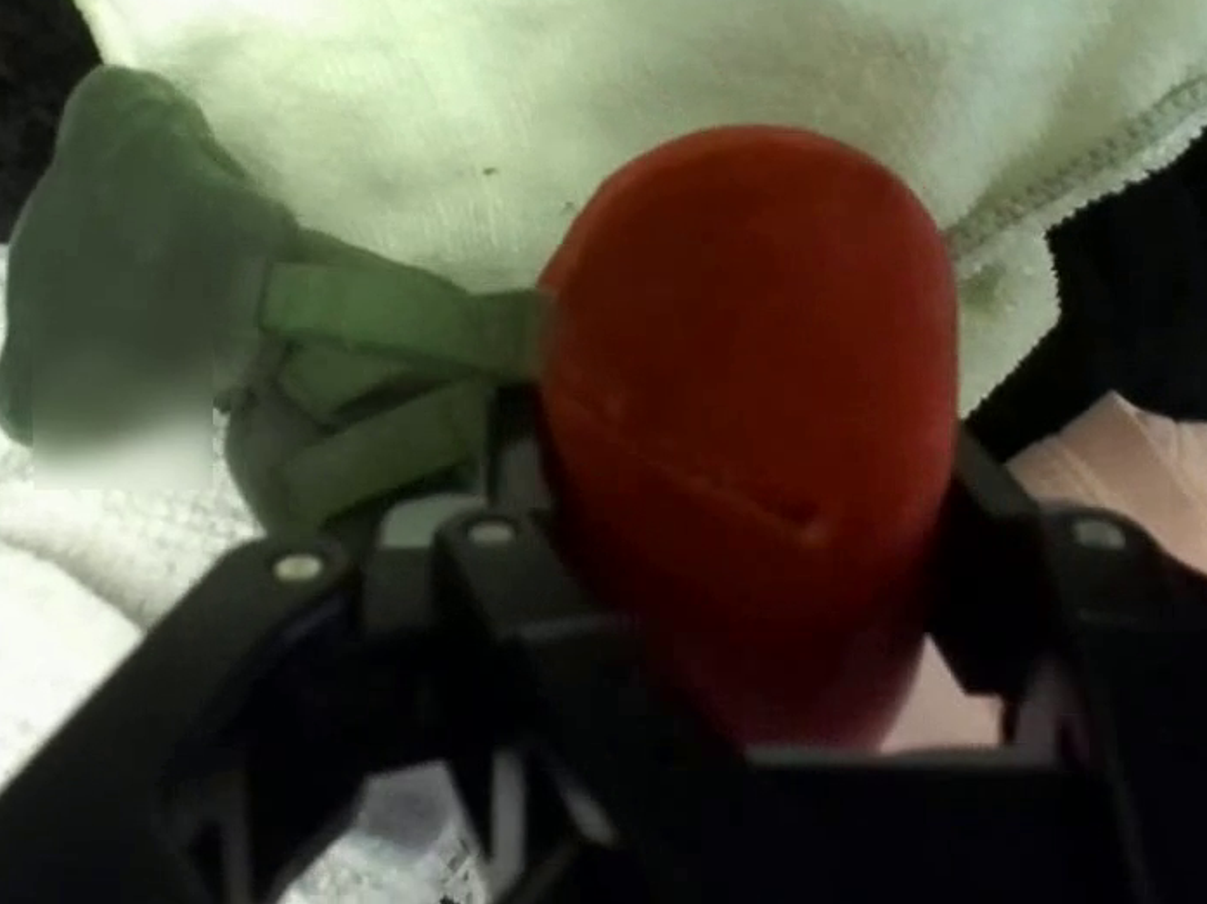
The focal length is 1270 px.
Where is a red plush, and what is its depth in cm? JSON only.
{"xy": [752, 343], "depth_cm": 14.7}
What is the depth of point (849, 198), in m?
0.151
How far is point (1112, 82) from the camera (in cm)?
20.5
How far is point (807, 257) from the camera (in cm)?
14.8
